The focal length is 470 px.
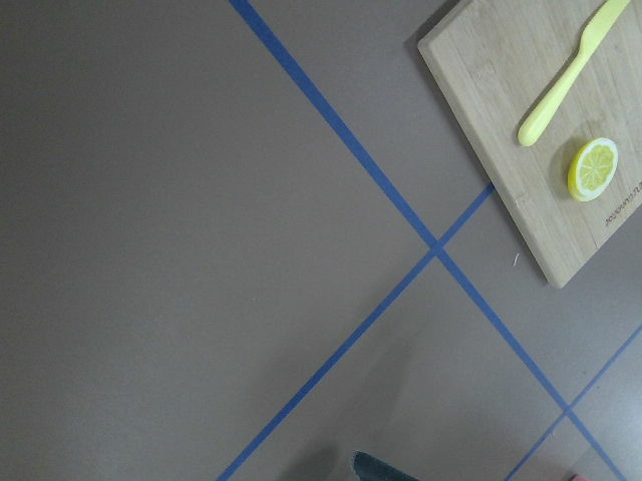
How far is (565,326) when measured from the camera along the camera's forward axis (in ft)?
1.910

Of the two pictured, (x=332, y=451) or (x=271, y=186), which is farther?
(x=332, y=451)

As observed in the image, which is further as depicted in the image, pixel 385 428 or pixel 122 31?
pixel 385 428

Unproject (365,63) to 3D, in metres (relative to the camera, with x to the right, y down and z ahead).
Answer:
(0.033, -0.136, 0.354)

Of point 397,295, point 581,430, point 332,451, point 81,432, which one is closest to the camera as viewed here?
point 81,432

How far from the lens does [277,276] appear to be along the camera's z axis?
385 millimetres

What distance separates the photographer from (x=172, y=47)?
0.974 ft

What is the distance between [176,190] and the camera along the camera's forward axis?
0.328m

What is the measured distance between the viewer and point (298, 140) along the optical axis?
35.3 cm

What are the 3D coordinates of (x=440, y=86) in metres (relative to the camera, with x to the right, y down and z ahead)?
(0.098, -0.129, 0.383)

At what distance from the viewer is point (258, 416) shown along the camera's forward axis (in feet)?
1.404

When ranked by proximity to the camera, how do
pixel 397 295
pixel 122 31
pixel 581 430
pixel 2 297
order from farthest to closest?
pixel 581 430
pixel 397 295
pixel 2 297
pixel 122 31

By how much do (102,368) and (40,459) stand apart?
0.087 metres

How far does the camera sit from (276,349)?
0.410 m

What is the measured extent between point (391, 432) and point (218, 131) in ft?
1.225

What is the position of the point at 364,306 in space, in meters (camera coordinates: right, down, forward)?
(0.040, 0.059, 0.436)

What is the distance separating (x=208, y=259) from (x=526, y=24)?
1.056 feet

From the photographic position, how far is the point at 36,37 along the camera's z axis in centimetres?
26.6

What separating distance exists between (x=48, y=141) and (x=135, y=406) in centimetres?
21.2

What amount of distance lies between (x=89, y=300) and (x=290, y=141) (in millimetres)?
183

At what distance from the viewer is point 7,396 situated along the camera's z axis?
0.327 metres

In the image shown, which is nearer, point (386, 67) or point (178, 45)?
point (178, 45)

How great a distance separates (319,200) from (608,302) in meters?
0.452
